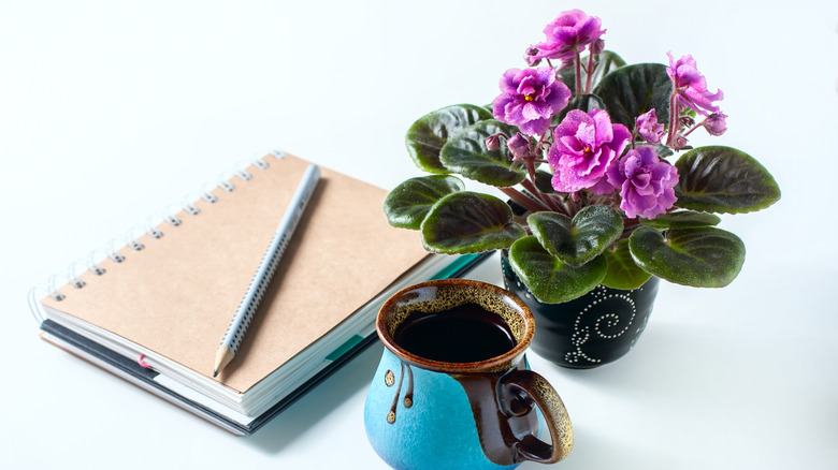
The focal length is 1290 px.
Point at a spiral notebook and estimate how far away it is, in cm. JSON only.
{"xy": [207, 285], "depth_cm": 75.9}
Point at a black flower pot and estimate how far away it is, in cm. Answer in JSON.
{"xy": [587, 322], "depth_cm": 68.0}
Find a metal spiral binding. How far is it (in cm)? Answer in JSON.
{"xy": [134, 238], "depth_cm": 81.8}
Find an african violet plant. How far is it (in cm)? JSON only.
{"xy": [583, 171], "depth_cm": 61.1}
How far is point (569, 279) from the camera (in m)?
0.62
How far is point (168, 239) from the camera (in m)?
0.80
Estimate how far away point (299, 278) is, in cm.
76.2
